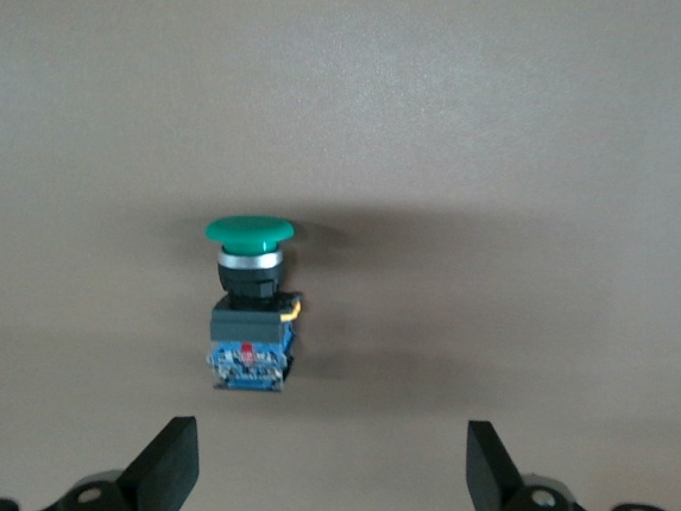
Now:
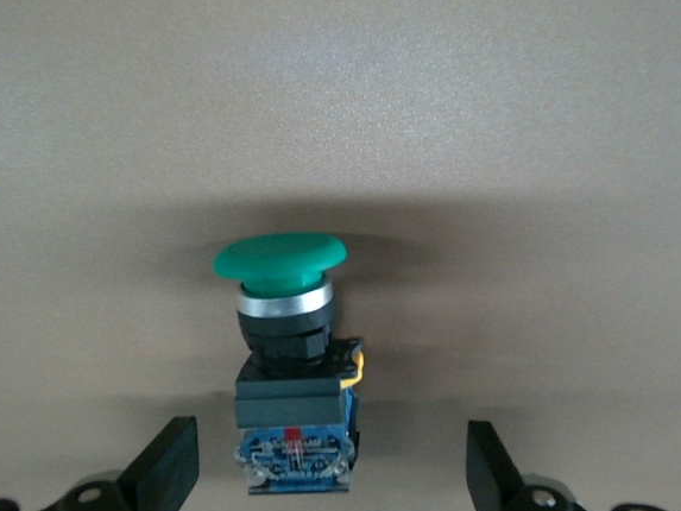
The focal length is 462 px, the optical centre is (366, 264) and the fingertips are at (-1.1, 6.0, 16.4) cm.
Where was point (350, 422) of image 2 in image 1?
[286, 347]
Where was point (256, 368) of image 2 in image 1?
[226, 303]
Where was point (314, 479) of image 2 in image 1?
[258, 381]
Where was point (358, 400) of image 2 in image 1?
[296, 336]
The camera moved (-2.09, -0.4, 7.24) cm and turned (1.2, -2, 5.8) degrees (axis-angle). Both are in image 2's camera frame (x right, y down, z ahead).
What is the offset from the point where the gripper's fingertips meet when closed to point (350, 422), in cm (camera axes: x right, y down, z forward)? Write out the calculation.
Same point in image 1: (286, 347)
Lens distortion: small
Without the rotation = (286, 347) rotated by (-1.2, 2, -5.8) degrees = (311, 363)
Disparity in y = 363 - 422 = -59 px
Pixels from centre = 363 - 264 = 99 px
Depth = (focal length * move down - pixels from centre * move ahead) / disparity = (462 * (-0.4) - 99 * 7.24) / (-59) = (-184.8 - 716.76) / (-59) = -901.56 / (-59) = 15.3 cm
Right of the camera = (x - centre x) * depth / focal length = (350 - 366) * 15.3 / 462 = -0.5 cm
Down from the camera = (y - centre y) * depth / focal length = (422 - 264) * 15.3 / 462 = 5.2 cm
Offset = (right, down, depth) - fingertips = (-0.5, 5.2, 15.3) - (-1.1, 6.0, 16.4) = (0.6, -0.8, -1.1) cm
Between the fingers? yes
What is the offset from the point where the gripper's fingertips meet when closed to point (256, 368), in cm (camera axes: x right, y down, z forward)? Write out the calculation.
Same point in image 1: (226, 303)
Lens distortion: small
Without the rotation = (226, 303) rotated by (-1.2, 2, -5.8) degrees = (248, 325)
Disparity in y = 325 - 368 = -43 px
Pixels from centre = 325 - 264 = 61 px
Depth = (focal length * move down - pixels from centre * move ahead) / disparity = (462 * (-0.4) - 61 * 7.24) / (-43) = (-184.8 - 441.64) / (-43) = -626.44 / (-43) = 14.6 cm
Right of the camera = (x - centre x) * depth / focal length = (256 - 366) * 14.6 / 462 = -3.5 cm
Down from the camera = (y - centre y) * depth / focal length = (368 - 264) * 14.6 / 462 = 3.3 cm
Offset = (right, down, depth) - fingertips = (-3.5, 3.3, 14.6) - (-1.1, 6.0, 16.4) = (-2.4, -2.7, -1.8) cm
Between the fingers? no
